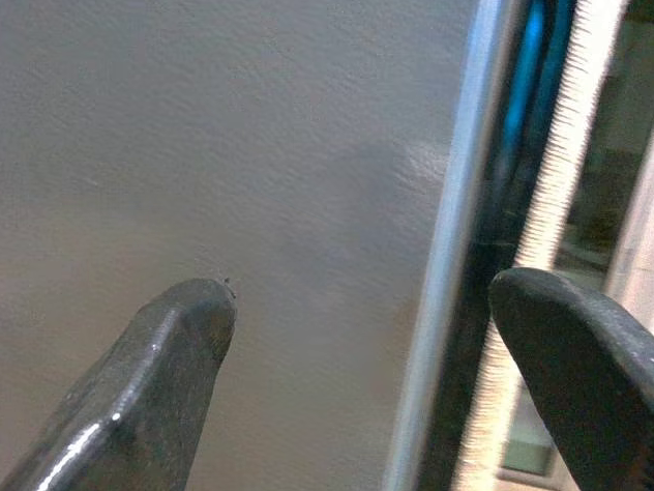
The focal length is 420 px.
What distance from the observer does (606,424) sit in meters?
0.064

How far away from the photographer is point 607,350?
6.4 cm

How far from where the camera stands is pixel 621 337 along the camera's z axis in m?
0.064

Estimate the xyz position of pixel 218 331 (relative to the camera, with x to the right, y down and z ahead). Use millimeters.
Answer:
(-22, 18, 88)

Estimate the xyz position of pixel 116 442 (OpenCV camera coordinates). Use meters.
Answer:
(-0.028, 0.026, 0.055)

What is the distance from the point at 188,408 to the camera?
73mm

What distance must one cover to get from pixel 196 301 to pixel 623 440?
7.4 cm

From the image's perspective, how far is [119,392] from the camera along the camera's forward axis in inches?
2.29

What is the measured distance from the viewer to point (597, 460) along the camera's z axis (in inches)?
2.61

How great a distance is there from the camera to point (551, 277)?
3.34 inches

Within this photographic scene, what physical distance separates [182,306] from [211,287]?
1.1cm

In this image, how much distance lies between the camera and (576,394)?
2.80 inches

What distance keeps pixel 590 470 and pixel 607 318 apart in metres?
0.025

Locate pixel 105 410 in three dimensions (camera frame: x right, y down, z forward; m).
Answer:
(-0.030, 0.022, 0.056)

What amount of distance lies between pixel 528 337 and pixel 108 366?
78mm

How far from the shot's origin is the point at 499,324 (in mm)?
96

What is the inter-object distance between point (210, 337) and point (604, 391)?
0.228 feet

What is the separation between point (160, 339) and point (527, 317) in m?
0.070
